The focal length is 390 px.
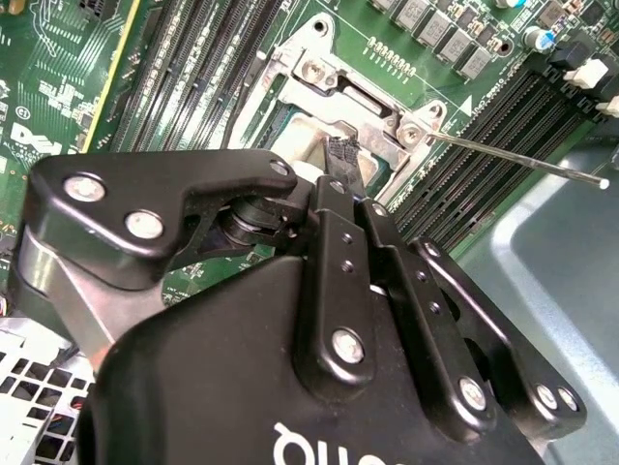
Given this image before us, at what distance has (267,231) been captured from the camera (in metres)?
0.119

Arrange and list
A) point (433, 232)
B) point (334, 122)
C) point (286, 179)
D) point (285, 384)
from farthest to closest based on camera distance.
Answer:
1. point (433, 232)
2. point (334, 122)
3. point (286, 179)
4. point (285, 384)

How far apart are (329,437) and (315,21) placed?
0.130m

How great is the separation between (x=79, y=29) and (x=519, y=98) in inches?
6.61

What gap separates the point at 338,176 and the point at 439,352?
8.0 cm

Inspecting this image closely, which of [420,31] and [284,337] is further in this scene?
[420,31]

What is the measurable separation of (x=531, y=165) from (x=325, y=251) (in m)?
0.068

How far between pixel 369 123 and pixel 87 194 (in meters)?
0.109

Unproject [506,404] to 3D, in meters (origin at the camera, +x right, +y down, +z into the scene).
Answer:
(0.048, 0.042, 0.092)

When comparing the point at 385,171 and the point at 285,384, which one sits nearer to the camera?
the point at 285,384

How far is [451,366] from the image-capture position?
76 millimetres

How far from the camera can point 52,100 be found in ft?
0.482

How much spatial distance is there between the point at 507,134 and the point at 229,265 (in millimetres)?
141

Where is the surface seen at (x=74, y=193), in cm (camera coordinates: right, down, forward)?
(-4.2, -0.7, 6.8)

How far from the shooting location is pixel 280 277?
0.085m

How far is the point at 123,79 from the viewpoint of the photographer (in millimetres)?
125

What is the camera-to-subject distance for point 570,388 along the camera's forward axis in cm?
9.8

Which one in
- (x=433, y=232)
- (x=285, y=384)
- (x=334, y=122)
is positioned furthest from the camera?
(x=433, y=232)

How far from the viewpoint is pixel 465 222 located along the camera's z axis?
0.601 feet

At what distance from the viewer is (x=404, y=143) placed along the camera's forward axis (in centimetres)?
15.5

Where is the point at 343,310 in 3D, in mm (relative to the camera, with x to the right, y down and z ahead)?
(7, 16, 75)

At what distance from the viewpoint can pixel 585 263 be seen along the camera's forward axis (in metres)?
0.146

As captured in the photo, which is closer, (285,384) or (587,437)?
(285,384)
